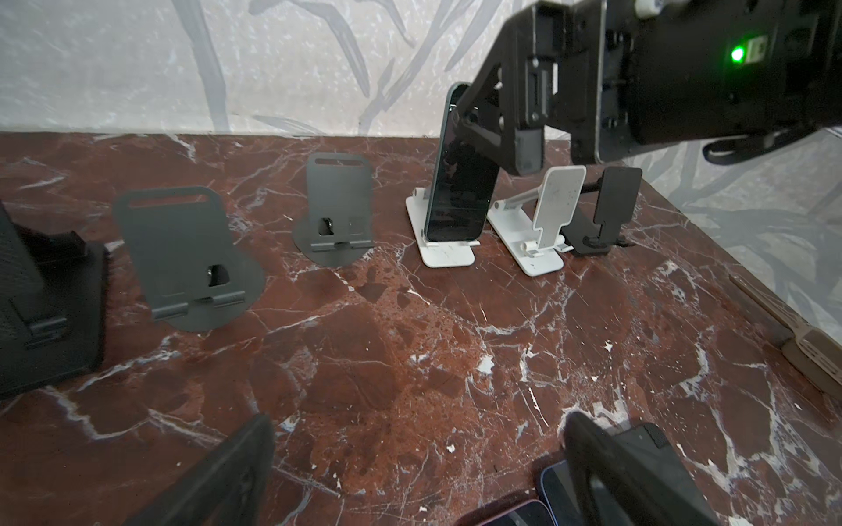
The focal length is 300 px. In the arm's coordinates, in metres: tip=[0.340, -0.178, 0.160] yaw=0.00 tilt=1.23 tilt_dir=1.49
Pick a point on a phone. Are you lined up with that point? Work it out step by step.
Phone: pixel (459, 182)
Spot straight below the gripper: (368, 494)
Gap right in the image: about 0.054 m
Gap up in the image: about 0.228 m
Image right, in the arm's axes = (cos(yaw), sin(yaw)) = (cos(0.00), sin(0.00)) = (1.000, 0.000)
Image up, in the arm's axes = (-sin(yaw), cos(yaw)) = (0.000, 1.000)
Move = gap right * image right + gap up * image up = 0.054 * (1.000, 0.000) + 0.228 * (0.000, 1.000) = (0.054, 0.228) m
Goal = tip + move = (0.340, -0.178) + (0.054, 0.228) = (0.394, 0.050) m
Length of the move = sqrt(0.054^2 + 0.228^2) = 0.234 m
Lined up (within 0.02 m)? 0.234 >= 0.02, so no
